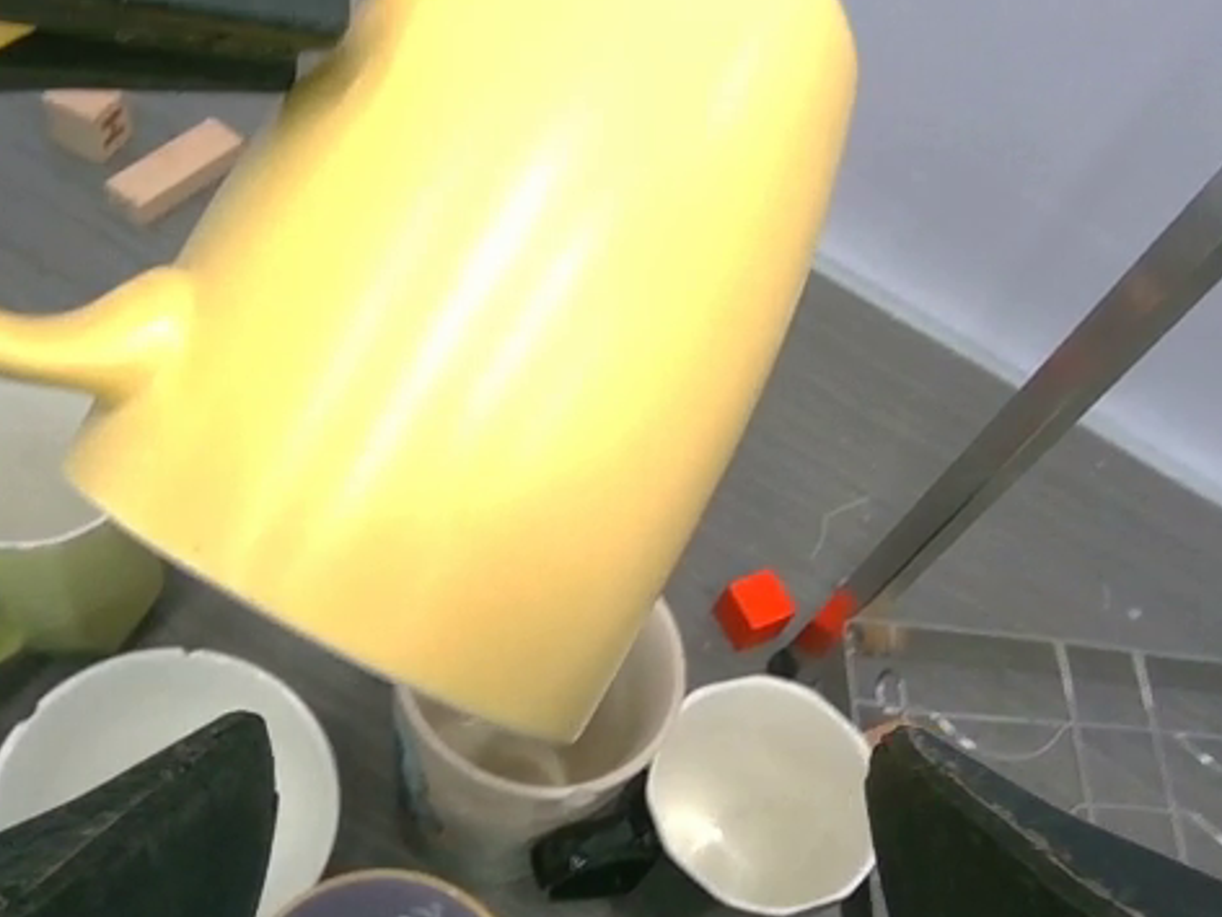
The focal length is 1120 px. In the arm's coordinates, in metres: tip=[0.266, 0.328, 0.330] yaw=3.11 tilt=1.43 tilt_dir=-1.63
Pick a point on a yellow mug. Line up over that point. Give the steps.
Yellow mug: pixel (431, 369)
Going straight down, the gripper lands at: (567, 751)
Offset right in the image ≈ -0.024 m
Offset up in the image ≈ 0.022 m
Image right, in the arm's axes = (cos(yaw), sin(yaw)) = (cos(3.11), sin(3.11)) = (-1.000, 0.032)
Image up, in the arm's axes = (-sin(yaw), cos(yaw)) = (-0.032, -1.000)
Move = offset right * image right + offset up * image up = -0.024 * (-1.000, 0.032) + 0.022 * (-0.032, -1.000) = (0.023, -0.023) m
Goal = tip + move = (0.266, 0.328) + (0.023, -0.023) = (0.289, 0.305) m
Length of the move = sqrt(0.023^2 + (-0.023)^2) = 0.033 m
Already lined up (within 0.02 m)? 0.033 >= 0.02, so no
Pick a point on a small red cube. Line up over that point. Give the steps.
Small red cube: pixel (752, 607)
Going straight down, the gripper lands at: (567, 751)
Offset right in the image ≈ 0.137 m
Offset up in the image ≈ 0.212 m
Image right, in the arm's axes = (cos(yaw), sin(yaw)) = (cos(3.11), sin(3.11)) = (-1.000, 0.032)
Image up, in the arm's axes = (-sin(yaw), cos(yaw)) = (-0.032, -1.000)
Move = offset right * image right + offset up * image up = 0.137 * (-1.000, 0.032) + 0.212 * (-0.032, -1.000) = (-0.144, -0.208) m
Goal = tip + move = (0.266, 0.328) + (-0.144, -0.208) = (0.122, 0.120) m
Length of the move = sqrt((-0.144)^2 + (-0.208)^2) = 0.253 m
Already lined up (within 0.02 m)? 0.253 >= 0.02, so no
